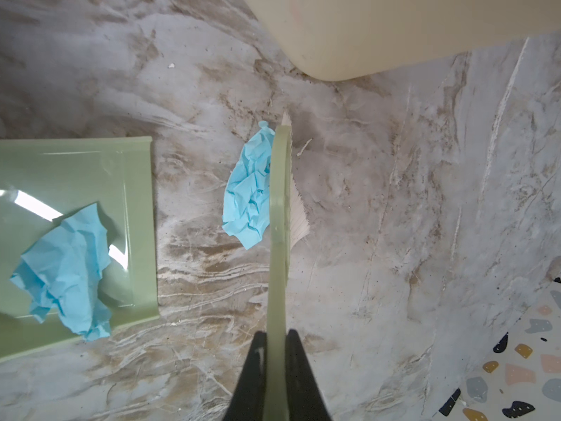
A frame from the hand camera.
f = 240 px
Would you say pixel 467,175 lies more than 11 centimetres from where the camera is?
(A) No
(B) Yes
B
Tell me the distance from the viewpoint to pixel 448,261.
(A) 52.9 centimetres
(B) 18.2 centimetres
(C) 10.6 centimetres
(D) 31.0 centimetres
D
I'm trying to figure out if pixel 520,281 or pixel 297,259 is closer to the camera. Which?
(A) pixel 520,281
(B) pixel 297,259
B
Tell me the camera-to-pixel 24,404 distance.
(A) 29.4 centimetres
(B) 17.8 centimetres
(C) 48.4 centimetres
B
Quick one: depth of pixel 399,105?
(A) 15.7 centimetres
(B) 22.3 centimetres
B
